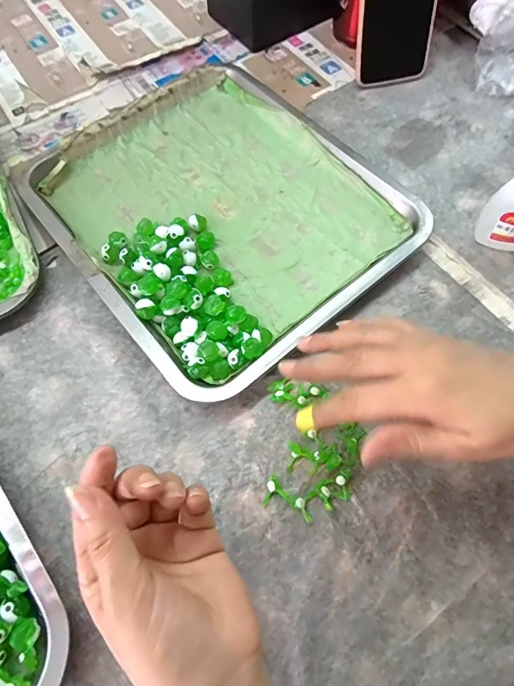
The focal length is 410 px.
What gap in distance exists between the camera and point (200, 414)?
1.007 feet

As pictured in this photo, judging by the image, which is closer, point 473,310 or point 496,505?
point 496,505

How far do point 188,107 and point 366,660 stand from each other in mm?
501

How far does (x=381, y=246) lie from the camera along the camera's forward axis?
0.358 meters

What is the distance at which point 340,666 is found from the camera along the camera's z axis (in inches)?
9.47

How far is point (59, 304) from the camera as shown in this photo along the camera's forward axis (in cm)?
35.1

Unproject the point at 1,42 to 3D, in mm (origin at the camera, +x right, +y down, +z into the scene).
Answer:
(-311, -365, 503)

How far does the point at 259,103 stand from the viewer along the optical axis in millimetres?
431

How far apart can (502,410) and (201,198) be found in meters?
0.309

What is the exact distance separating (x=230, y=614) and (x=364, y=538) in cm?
11.0

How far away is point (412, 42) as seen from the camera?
43.3 cm

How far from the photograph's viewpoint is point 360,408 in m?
0.223

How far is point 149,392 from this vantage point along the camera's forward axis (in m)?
0.314

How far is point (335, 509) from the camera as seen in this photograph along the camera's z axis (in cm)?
27.6

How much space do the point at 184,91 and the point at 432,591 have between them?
1.616 ft

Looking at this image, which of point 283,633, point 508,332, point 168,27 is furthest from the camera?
point 168,27

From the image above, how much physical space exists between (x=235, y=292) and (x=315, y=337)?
10.4 cm

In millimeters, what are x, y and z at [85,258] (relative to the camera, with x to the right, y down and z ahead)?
(-143, -71, 345)

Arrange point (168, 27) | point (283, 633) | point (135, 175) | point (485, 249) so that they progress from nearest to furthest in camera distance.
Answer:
point (283, 633)
point (485, 249)
point (135, 175)
point (168, 27)

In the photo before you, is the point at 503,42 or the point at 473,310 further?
the point at 503,42

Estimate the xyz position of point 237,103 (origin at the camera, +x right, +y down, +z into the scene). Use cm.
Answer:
(-2.1, -25.5, 44.0)

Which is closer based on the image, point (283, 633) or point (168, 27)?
point (283, 633)

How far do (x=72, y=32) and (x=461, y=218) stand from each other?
0.510 meters
